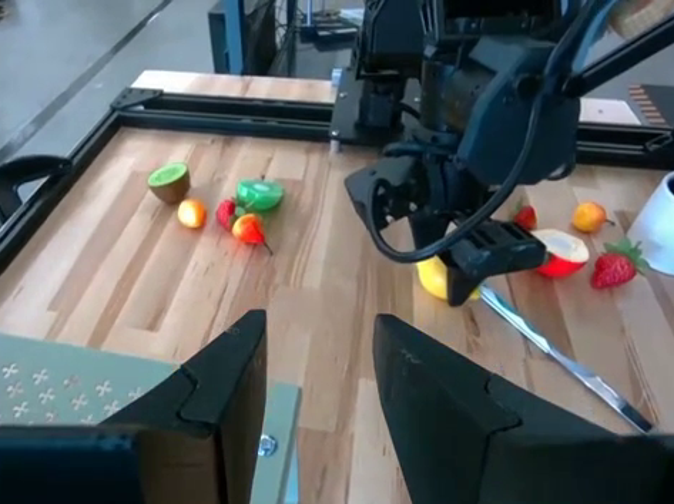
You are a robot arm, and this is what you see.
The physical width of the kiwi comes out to 0.041 meters.
